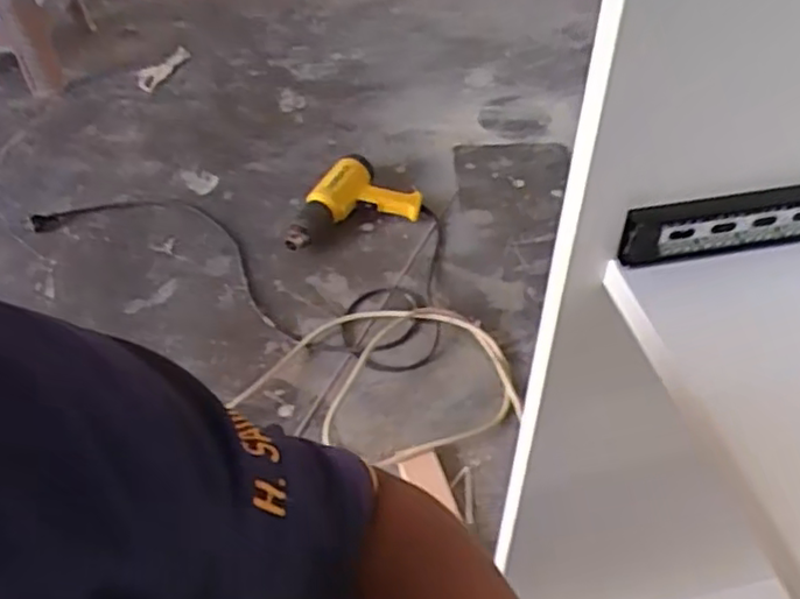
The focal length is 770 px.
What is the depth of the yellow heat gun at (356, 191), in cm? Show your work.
Edges: (286, 233), (422, 201)
True size ≈ 26.1 cm
Apparent size = √((422 − 286)² + (233 − 201)²) = 140 px
Depth = focal length × true size ÷ apparent size = 770 × 26.1 ÷ 140 = 143.6 cm
